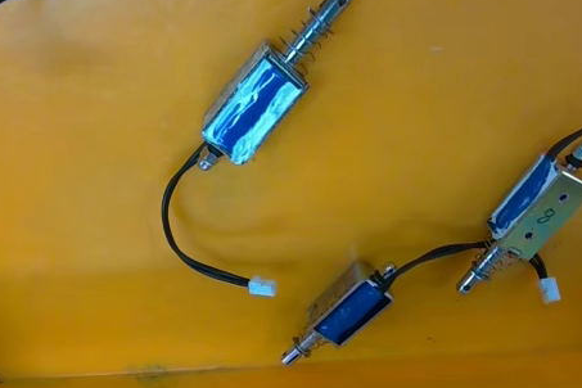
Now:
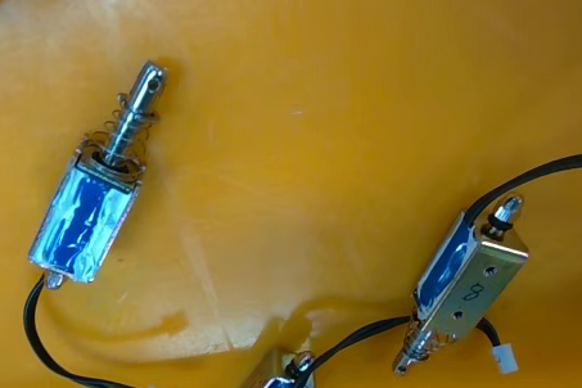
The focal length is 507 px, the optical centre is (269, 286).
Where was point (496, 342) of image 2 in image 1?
[544, 275]
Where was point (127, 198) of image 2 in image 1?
[297, 92]
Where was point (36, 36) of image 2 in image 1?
out of view
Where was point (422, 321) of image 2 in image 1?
[496, 241]
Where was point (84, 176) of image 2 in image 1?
[269, 67]
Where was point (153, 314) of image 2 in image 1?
[266, 214]
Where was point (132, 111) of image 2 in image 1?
[319, 20]
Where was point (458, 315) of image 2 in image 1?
[528, 236]
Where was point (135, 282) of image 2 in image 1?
[261, 181]
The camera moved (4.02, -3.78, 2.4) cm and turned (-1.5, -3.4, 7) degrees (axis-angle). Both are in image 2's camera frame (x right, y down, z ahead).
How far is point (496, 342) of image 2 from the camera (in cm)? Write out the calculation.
In image 1: (544, 275)
Lens distortion: small
Corrected for the turn = (544, 275) rotated by (1.5, 3.4, -7) degrees = (580, 225)
Shift in y = 225 - 342 = -117 px
Pixels from centre = 225 - 286 = -61 px
Depth = (focal length · move down - pixels from centre · move ahead) / shift = (507 · (-3.78) - (-61) · 2.4) / (-117) = (-1916.46 - (-146.4)) / (-117) = -1770.06 / (-117) = 15.1 cm
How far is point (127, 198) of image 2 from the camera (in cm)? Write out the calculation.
In image 1: (297, 92)
Lens distortion: small
Corrected for the turn = (297, 92) rotated by (1.5, 3.4, -7) degrees = (303, 72)
Shift in x = 303 - 127 = 176 px
Pixels from centre = 303 - 269 = 34 px
Depth = (focal length · move right - pixels from centre · move ahead) / shift = (507 · 4.02 - 34 · 2.4) / 176 = (2038.14 - 81.6) / 176 = 1956.54 / 176 = 11.1 cm
